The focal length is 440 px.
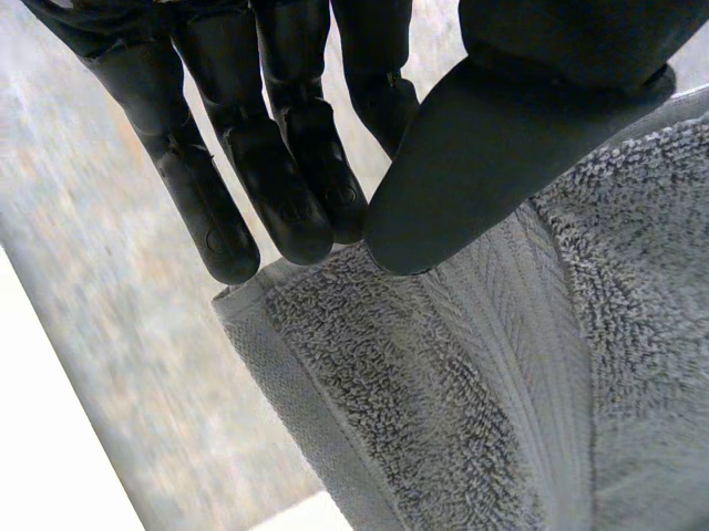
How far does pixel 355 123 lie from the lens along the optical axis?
2.238ft

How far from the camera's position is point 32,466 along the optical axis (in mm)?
584

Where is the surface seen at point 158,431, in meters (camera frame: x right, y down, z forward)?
(-0.287, 0.238, 0.630)

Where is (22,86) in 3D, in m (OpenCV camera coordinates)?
(-0.472, -0.259, 0.612)

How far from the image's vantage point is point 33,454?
58.7 centimetres

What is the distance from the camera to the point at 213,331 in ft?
2.115

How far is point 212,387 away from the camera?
2.107 ft

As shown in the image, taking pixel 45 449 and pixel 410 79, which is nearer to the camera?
pixel 45 449

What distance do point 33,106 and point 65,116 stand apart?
4.4cm

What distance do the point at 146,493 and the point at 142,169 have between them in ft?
1.554

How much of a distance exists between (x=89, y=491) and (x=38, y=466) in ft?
0.253

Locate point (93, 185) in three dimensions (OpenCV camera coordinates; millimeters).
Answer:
(-380, -122, 626)

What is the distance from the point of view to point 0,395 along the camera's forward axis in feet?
1.922

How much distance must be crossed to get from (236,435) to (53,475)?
9.55 inches

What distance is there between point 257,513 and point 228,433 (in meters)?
0.130

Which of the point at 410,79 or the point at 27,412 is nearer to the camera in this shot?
the point at 27,412

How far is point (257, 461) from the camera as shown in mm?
648

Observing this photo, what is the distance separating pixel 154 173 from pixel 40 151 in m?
0.158

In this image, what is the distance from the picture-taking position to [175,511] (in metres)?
0.630

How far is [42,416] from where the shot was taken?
59.5 cm

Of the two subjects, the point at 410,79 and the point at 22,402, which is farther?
the point at 410,79
